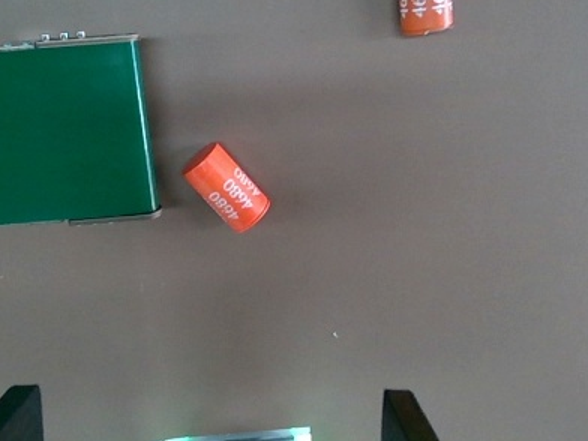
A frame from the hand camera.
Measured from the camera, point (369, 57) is 55 centimeters away.
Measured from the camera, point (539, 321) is 70 centimeters away.
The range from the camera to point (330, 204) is 61 centimeters.
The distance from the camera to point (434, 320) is 68 centimeters.
